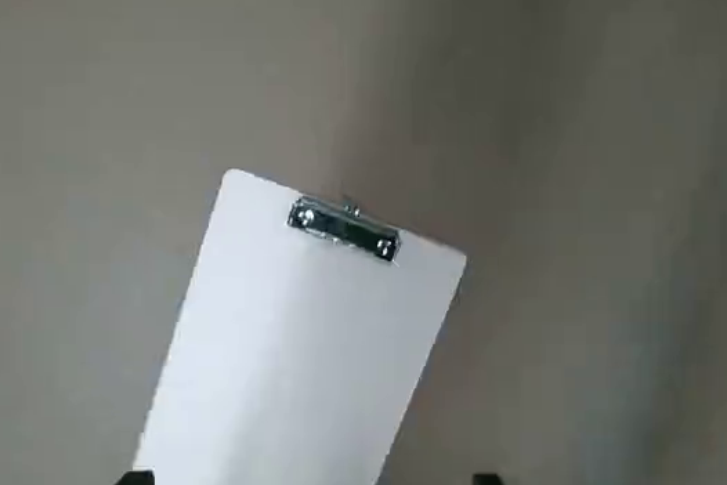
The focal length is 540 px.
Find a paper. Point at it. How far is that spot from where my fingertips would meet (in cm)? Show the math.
Where the fingertips would meet: at (316, 481), depth: about 15.6 cm
Paper: at (296, 371), depth: about 48.8 cm
Ahead = object depth - fingertip depth = 48.8 - 15.6 = 33.2 cm
Right of the fingertips: about -3.6 cm
Down from the fingertips: about 0.7 cm
Straight-line distance = sqrt(ahead^2 + right^2 + down^2) = sqrt(33.2^2 + (-3.6)^2 + 0.7^2) = 33.4 cm
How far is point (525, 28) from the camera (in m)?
0.45
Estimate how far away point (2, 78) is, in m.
0.42
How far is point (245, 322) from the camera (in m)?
0.48
